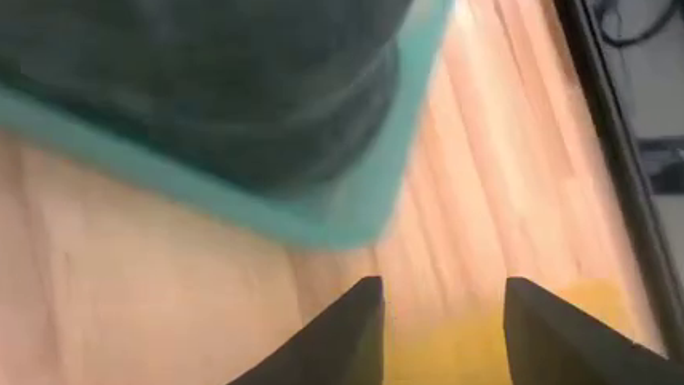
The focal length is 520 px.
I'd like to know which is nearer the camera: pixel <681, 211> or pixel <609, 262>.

Pixel <609, 262>.

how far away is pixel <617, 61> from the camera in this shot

About 72.9 inches.

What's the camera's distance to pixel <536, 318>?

About 3.3 inches.

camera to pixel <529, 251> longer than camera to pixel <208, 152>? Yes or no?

Yes.

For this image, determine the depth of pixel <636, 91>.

About 72.9 inches.

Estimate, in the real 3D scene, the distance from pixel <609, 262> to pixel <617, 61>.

About 69.9 inches.

